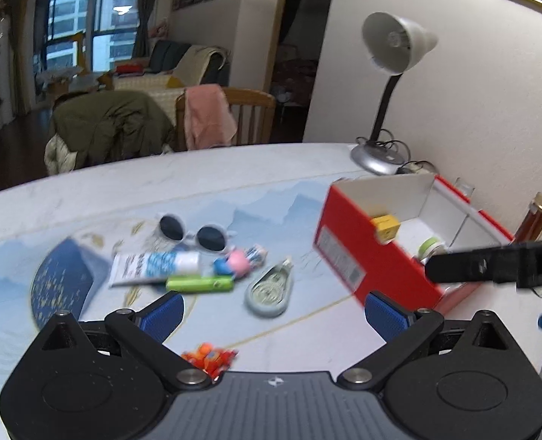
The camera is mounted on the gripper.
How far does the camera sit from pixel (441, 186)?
47.7 cm.
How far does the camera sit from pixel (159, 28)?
347.7 cm.
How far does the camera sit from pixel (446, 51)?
64.0 cm.
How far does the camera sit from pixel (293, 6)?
369.0 cm.
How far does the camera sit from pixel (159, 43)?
338.0 cm.
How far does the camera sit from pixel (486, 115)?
59.9 cm.
